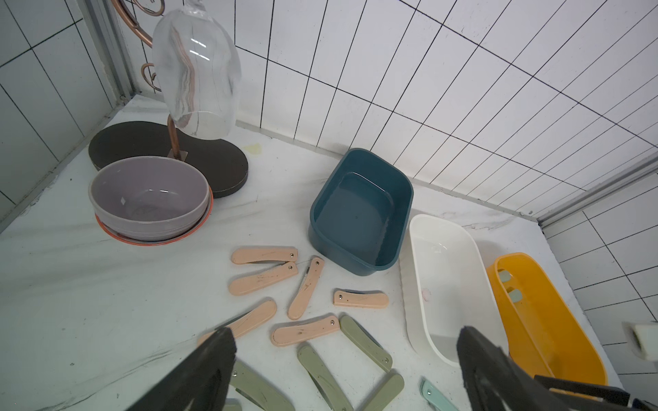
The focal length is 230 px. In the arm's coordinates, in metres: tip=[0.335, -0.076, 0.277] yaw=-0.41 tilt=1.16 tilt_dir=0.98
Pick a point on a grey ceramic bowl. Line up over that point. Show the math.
Grey ceramic bowl: pixel (149, 193)
Going straight down, the gripper lands at: (260, 375)
Error right in the picture ≈ -0.189 m
Error up in the picture ≈ 0.186 m
Picture right, in the arm's axes = (cos(yaw), sin(yaw)) = (cos(-0.41), sin(-0.41)) = (0.917, -0.399)
Picture up, in the arm's axes = (-sin(yaw), cos(yaw)) = (0.399, 0.917)
Move = error right · picture right + error up · picture up = -0.189 · (0.917, -0.399) + 0.186 · (0.399, 0.917) = (-0.099, 0.246) m
Goal = tip + move = (0.335, -0.076) + (-0.099, 0.246) = (0.236, 0.170) m
Length of the move = √((-0.099)² + 0.246²) = 0.265 m
Already lined up (within 0.02 m)? 0.265 ≥ 0.02, so no
